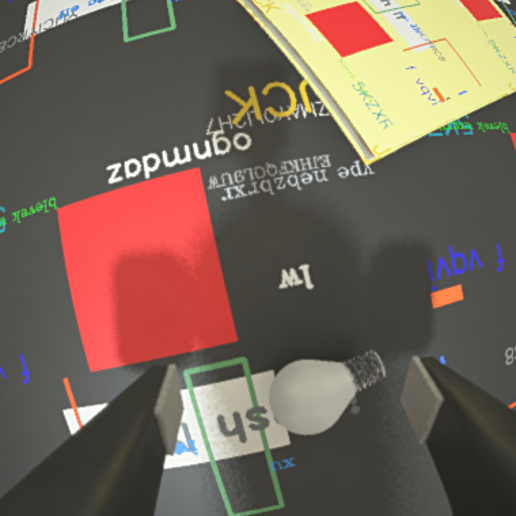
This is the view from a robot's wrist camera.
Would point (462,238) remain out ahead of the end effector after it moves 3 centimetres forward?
yep
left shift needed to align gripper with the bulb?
nope
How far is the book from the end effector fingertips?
about 16.4 centimetres
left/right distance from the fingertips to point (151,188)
left by 5.7 centimetres
